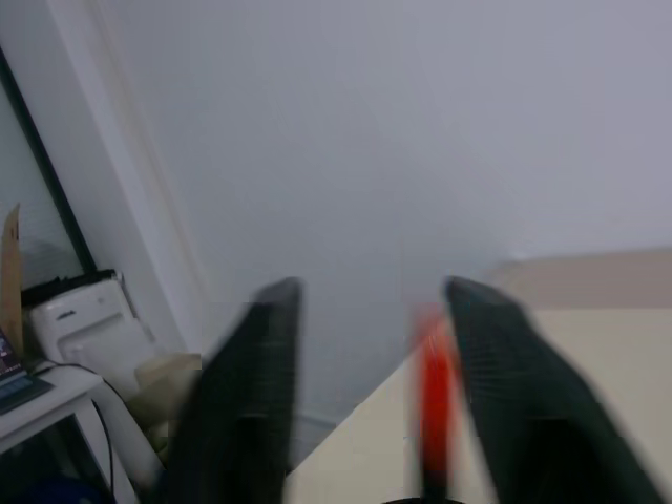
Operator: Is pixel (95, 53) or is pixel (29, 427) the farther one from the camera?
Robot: Pixel (95, 53) sits farther back.
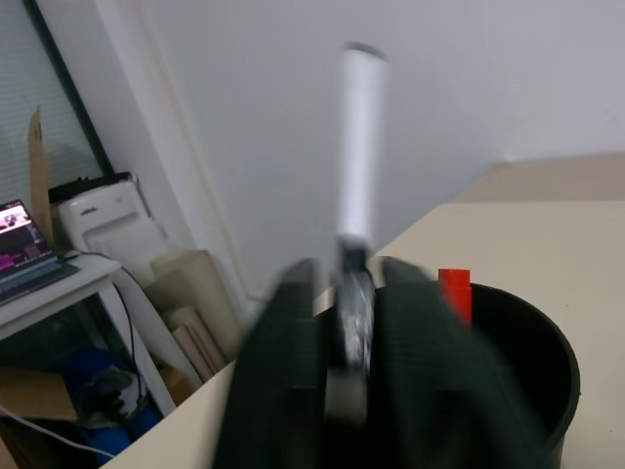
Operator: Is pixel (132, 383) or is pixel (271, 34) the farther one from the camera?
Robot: Pixel (132, 383) sits farther back.
